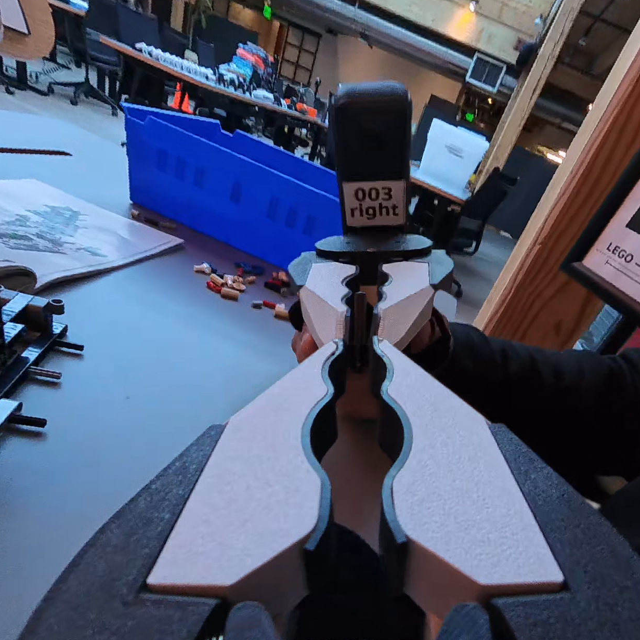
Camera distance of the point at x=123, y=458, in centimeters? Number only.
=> 22
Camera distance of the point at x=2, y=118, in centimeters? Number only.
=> 71
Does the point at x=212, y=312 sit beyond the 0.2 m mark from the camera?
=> yes
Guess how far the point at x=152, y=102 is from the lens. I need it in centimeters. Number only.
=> 348
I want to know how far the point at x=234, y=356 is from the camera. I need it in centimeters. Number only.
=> 33
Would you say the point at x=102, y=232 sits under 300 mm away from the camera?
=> no
